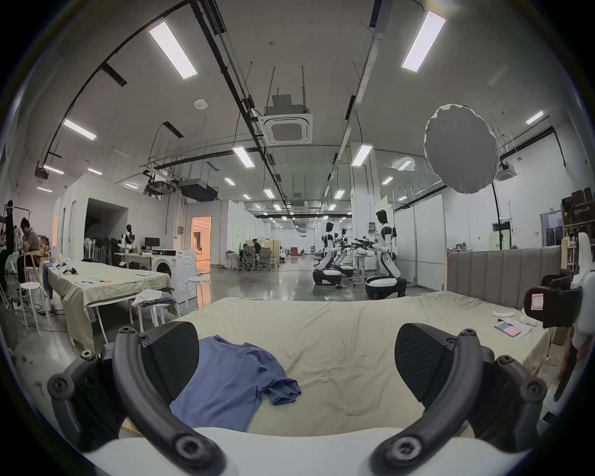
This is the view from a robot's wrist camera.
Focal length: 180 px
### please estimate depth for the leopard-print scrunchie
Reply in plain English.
No leopard-print scrunchie in view, so I can't say.

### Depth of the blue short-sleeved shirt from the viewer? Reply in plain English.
Measured from the camera, the blue short-sleeved shirt is 1.3ft away.

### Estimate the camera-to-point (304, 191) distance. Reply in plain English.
In this image, the depth of point (304, 191) is roughly 31.0ft.

